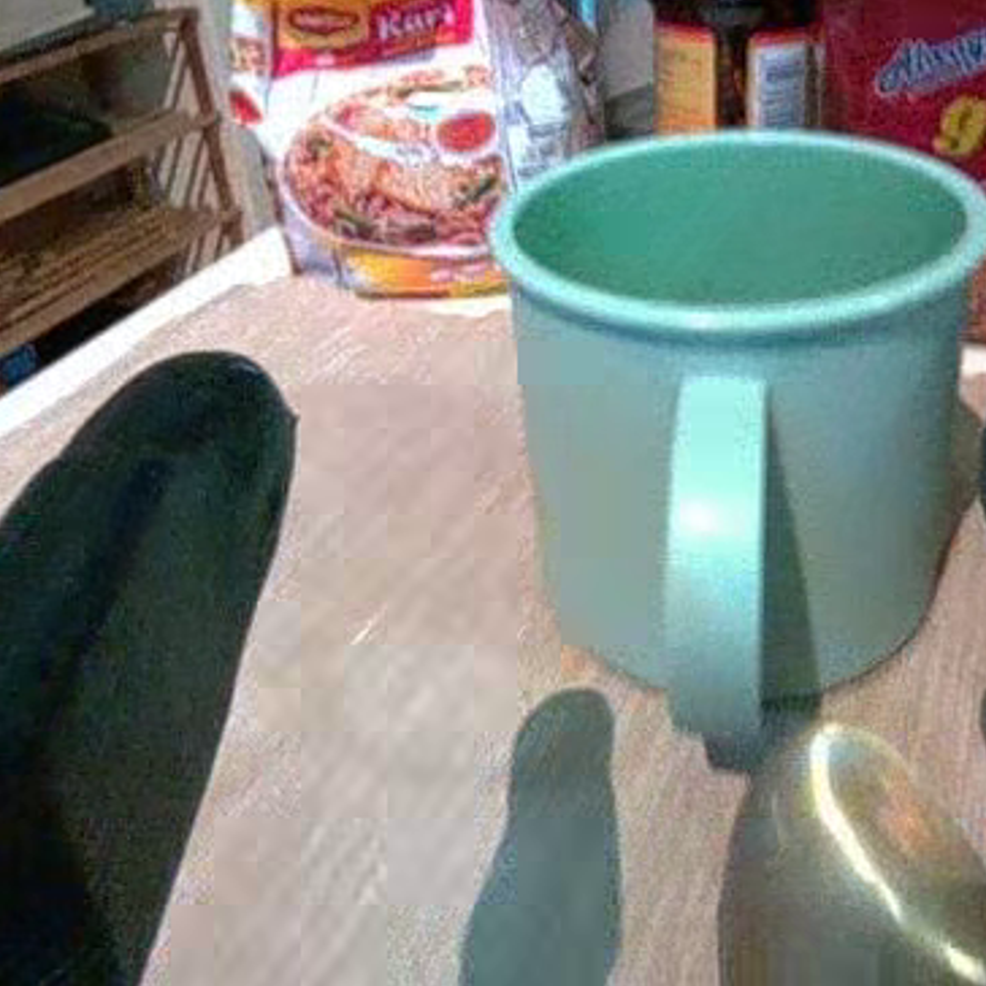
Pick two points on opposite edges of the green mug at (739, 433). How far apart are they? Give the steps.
True size: about 7.0 cm
Opposite edges: (525, 404), (949, 463)
Apparent size = sqrt((949 - 525)^2 + (463 - 404)^2) = 428 px
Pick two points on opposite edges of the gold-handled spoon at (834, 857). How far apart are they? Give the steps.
True size: about 3.4 cm
Opposite edges: (730, 857), (976, 857)
Apparent size = 976 - 730 = 246 px
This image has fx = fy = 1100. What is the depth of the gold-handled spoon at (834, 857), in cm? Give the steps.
Depth = focal length * true size / apparent size = 1100 * 3.4 / 246 = 15.2 cm
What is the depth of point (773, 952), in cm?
14.5
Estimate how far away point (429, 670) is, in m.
0.201
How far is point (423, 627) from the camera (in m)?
0.212
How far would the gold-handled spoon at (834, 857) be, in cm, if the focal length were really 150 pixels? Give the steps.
Depth = focal length * true size / apparent size = 150 * 3.4 / 246 = 2.1 cm
